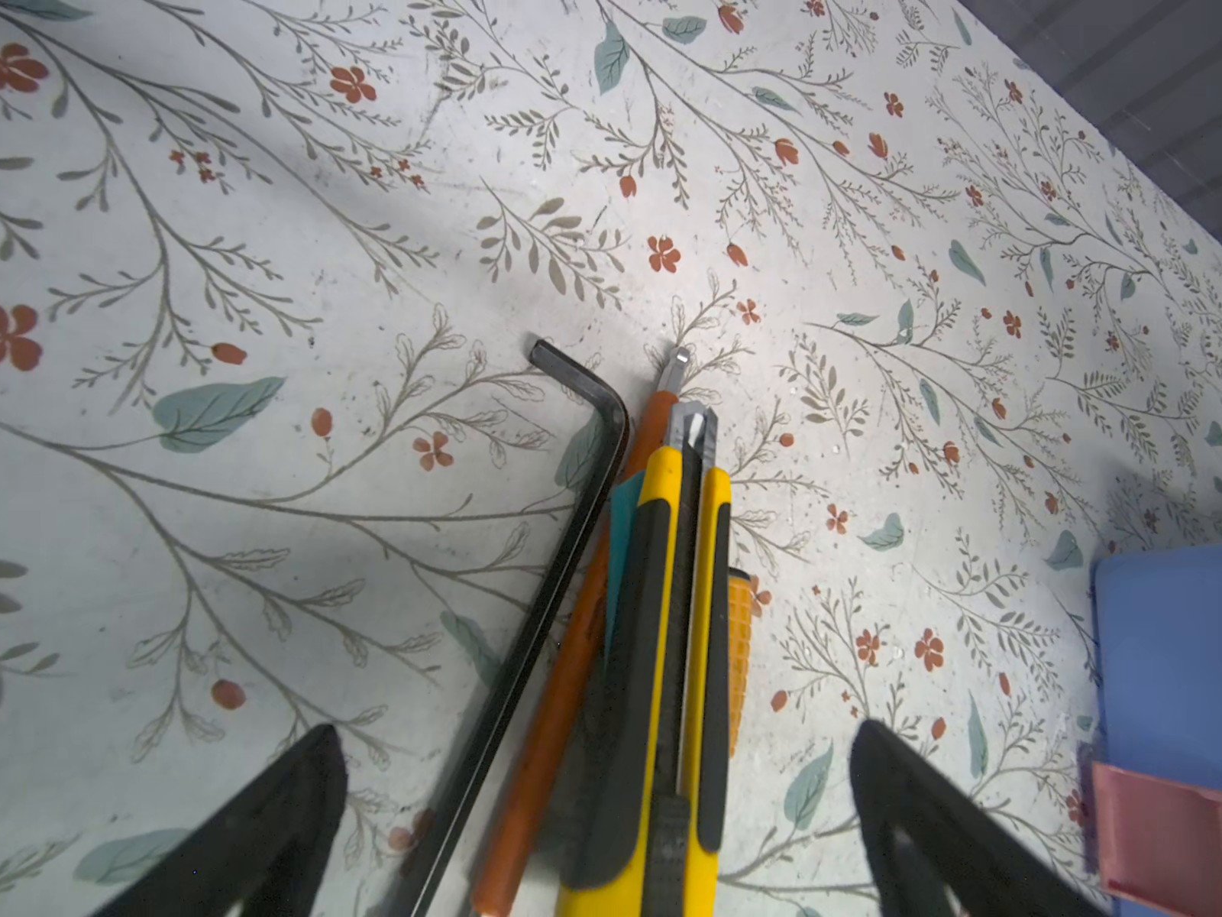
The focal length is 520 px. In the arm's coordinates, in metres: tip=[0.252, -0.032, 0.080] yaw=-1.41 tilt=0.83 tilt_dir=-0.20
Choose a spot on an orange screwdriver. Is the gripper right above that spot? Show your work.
Orange screwdriver: at (511, 842)
Spot straight below the gripper: (512, 707)
Error right in the image: about 0.001 m
Error up in the image: about -0.033 m
Image right, in the arm's axes = (cos(yaw), sin(yaw)) = (cos(-1.41), sin(-1.41)) = (0.160, -0.987)
Image up, in the arm's axes = (-sin(yaw), cos(yaw)) = (0.987, 0.160)
Move = error right * image right + error up * image up = 0.001 * (0.160, -0.987) + (-0.033) * (0.987, 0.160) = (-0.032, -0.006) m
New position = tip + move = (0.252, -0.032) + (-0.032, -0.006) = (0.220, -0.038) m
Distance to move = sqrt((-0.032)^2 + (-0.006)^2) = 0.033 m
Lined up (within 0.02 m)? 0.033 >= 0.02, so no
